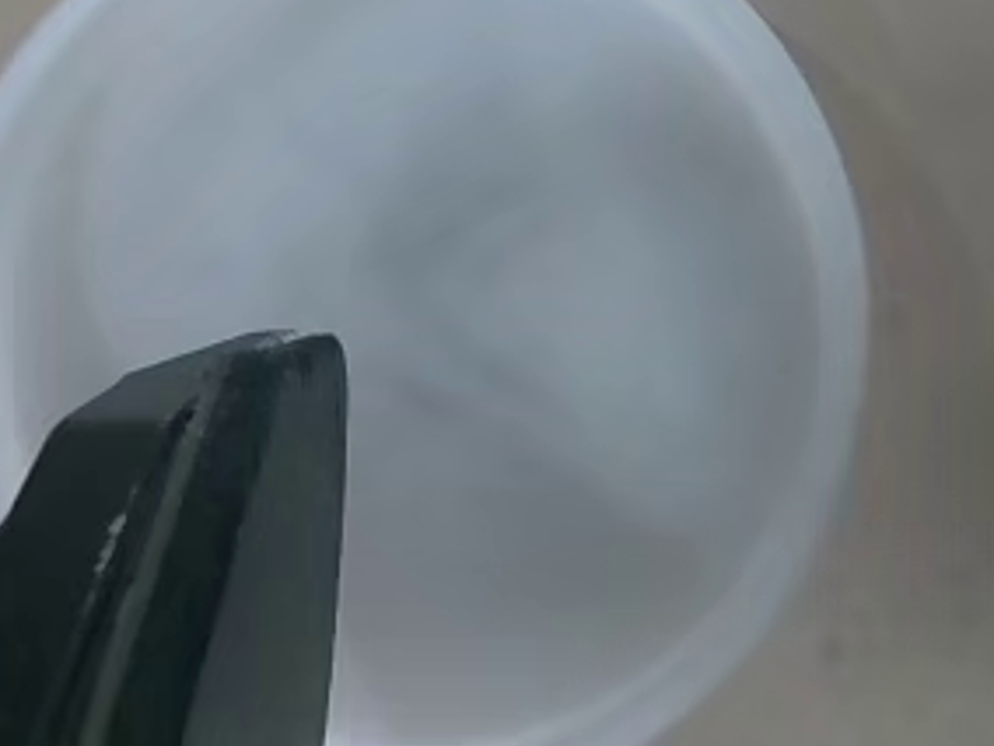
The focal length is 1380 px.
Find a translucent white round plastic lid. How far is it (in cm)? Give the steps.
Location: (428, 110)
Opposite edges: (36, 29), (788, 590)
Size in the image = √((788 − 36)² + (590 − 29)²) = 938 px
Physical size ≈ 6.8 cm
Distance = focal length × physical size / size in the image = 1380 × 6.8 / 938 = 10.0 cm
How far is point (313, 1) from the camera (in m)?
0.102
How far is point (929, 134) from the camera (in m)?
0.100
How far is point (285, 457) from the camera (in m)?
0.090
